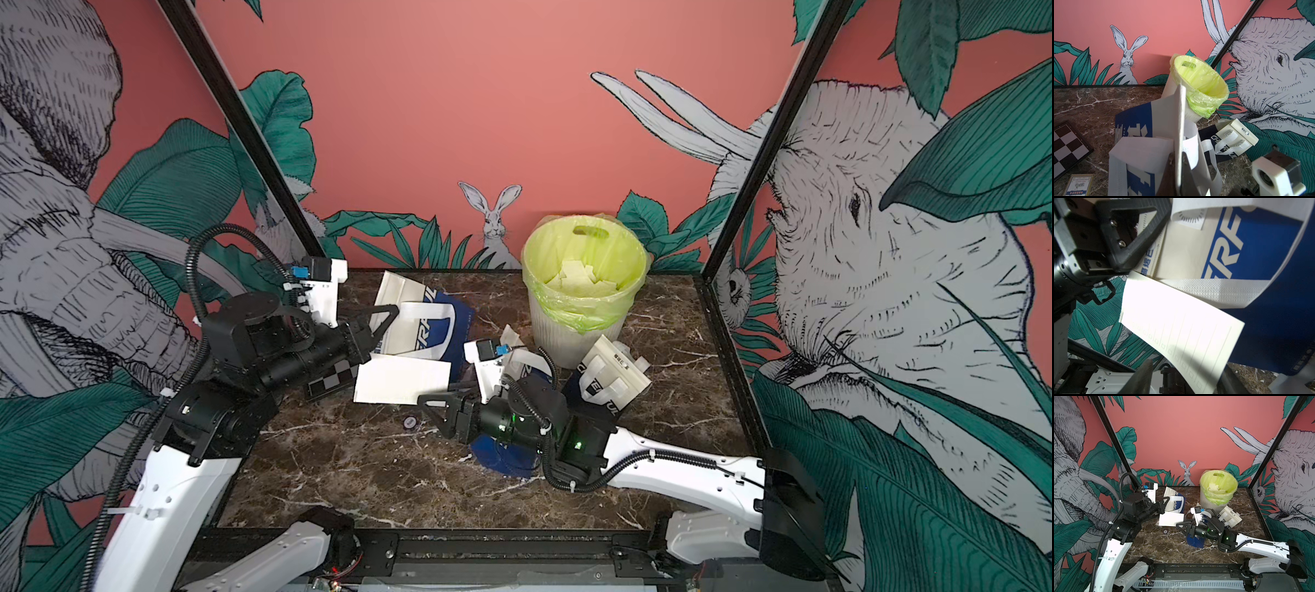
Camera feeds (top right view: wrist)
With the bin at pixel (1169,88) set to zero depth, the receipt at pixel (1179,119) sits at -381 mm.
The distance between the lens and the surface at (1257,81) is 737 mm.
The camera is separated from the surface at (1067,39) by 369 mm.
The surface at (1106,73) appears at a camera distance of 540 mm.
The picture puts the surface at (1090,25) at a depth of 380 mm.
